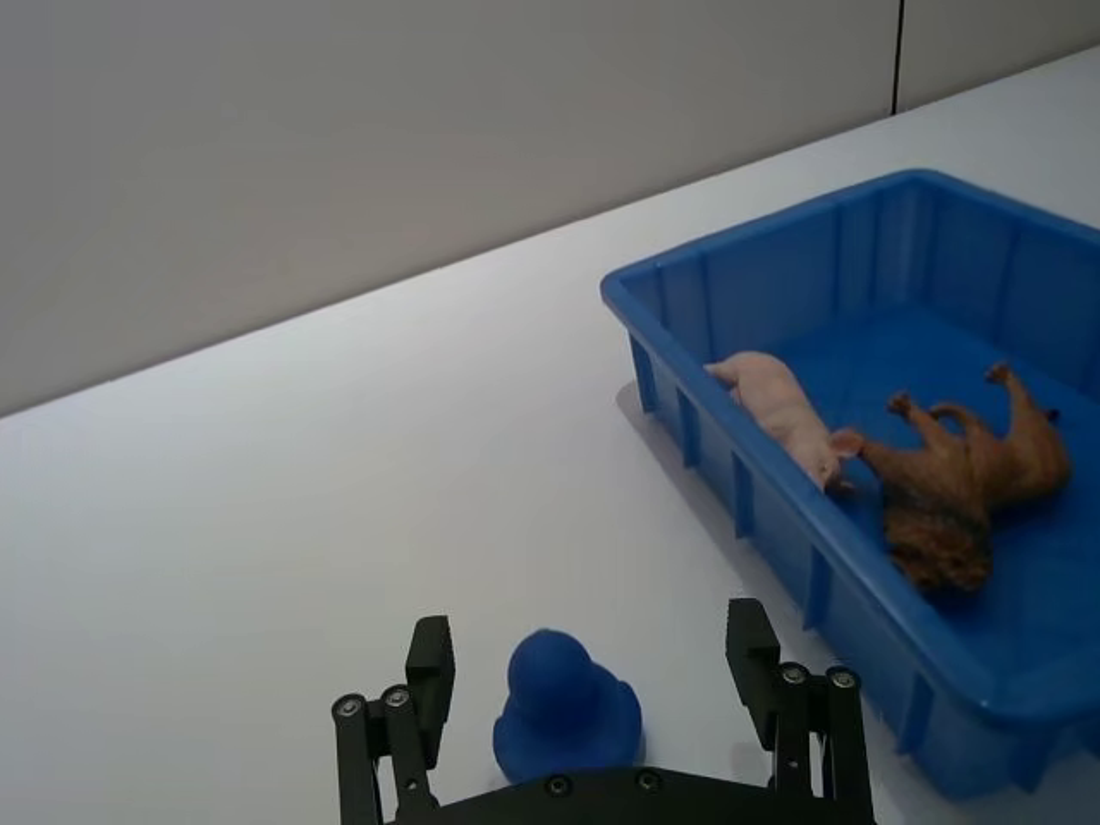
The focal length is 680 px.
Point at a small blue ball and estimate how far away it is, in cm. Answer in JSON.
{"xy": [566, 705], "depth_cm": 18.8}
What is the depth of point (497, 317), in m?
0.44
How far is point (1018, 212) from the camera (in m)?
0.28
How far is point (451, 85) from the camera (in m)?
0.47
